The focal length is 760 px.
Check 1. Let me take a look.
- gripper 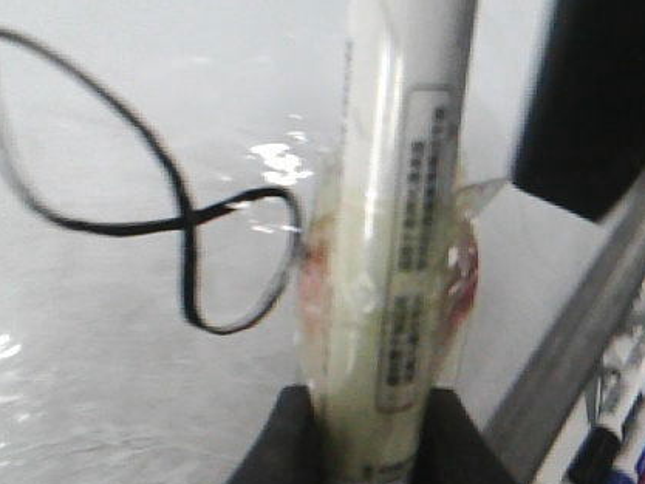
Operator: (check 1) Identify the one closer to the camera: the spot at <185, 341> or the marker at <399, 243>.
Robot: That's the marker at <399, 243>.
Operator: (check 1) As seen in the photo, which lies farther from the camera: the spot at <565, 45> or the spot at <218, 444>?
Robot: The spot at <218, 444>, by depth.
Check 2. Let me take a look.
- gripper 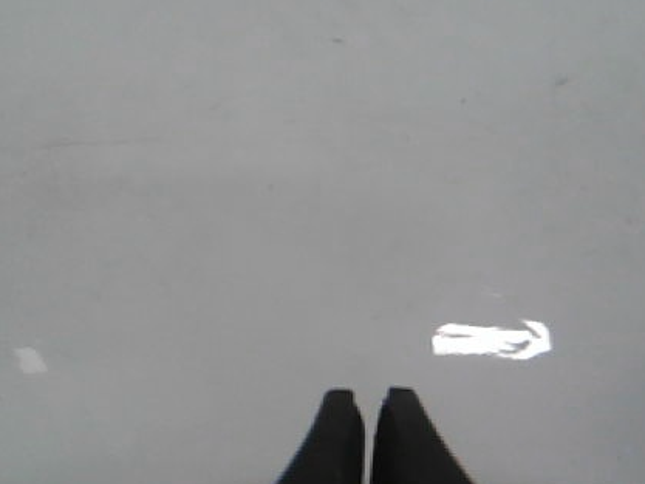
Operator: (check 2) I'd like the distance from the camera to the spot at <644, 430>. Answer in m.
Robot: I'd say 0.161 m.
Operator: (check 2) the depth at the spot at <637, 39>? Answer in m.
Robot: I'd say 0.165 m.
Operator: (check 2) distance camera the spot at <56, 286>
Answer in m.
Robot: Around 0.176 m.
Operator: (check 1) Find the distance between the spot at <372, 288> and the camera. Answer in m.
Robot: It's 0.089 m away.
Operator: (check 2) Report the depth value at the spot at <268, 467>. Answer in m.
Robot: Roughly 0.170 m.
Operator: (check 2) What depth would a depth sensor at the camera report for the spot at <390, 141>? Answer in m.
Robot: It's 0.170 m away.
